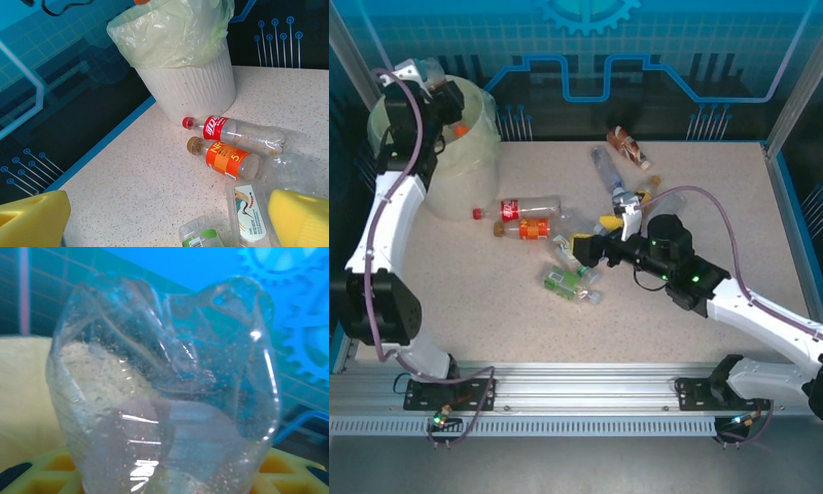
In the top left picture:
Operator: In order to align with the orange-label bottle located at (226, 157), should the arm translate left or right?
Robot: right
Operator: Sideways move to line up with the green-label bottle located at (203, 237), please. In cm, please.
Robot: right: 5.1 centimeters
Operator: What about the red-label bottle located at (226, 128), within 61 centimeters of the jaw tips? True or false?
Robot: true
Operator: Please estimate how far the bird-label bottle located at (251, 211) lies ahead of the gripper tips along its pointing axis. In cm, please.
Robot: ~12.6 centimeters
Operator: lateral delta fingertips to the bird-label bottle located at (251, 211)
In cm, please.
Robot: right: 11.7 centimeters
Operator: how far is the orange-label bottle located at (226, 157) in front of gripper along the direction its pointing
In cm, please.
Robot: ~22.6 centimeters
